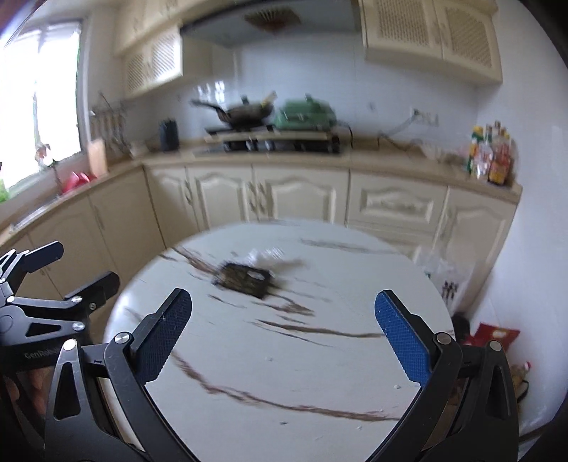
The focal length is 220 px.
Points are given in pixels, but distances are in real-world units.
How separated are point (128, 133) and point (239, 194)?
52.34 inches

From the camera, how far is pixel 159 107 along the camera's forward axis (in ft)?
4.962

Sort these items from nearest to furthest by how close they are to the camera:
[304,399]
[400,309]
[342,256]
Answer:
[400,309]
[304,399]
[342,256]

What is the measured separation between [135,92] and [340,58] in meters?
1.509

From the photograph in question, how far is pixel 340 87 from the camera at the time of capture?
106.0 centimetres

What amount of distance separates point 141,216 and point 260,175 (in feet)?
2.811

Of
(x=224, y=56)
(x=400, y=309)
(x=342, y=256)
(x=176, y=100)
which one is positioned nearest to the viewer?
(x=400, y=309)

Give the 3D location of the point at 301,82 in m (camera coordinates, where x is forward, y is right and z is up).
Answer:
(1.120, 0.125, 0.892)

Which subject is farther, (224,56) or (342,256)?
(224,56)

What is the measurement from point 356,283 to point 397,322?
10.72 inches

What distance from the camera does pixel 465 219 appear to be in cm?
65.6

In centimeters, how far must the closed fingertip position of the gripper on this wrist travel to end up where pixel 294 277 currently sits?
24.0

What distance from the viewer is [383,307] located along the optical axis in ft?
0.322

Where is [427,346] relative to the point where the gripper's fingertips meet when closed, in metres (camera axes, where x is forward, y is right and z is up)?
(-0.070, 0.053, -0.007)

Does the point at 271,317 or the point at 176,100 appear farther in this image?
the point at 176,100

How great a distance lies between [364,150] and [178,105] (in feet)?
4.861

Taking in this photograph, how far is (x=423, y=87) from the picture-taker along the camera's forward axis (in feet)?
2.853

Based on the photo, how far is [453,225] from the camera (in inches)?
27.16

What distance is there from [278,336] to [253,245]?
225mm

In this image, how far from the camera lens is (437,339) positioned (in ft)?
0.201

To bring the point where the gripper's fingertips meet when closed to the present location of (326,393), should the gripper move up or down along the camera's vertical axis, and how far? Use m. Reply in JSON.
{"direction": "down", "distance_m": 0.143}

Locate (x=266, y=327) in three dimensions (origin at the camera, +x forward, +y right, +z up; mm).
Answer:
(276, -19, -132)

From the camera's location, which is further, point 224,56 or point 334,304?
point 224,56

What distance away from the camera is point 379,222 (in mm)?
817

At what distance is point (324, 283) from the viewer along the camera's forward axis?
345 millimetres

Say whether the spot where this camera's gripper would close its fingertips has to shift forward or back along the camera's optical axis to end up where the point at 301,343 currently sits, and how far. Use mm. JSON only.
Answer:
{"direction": "forward", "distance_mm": 122}

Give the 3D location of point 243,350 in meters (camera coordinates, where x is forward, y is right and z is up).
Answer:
(0.243, -0.047, -0.152)
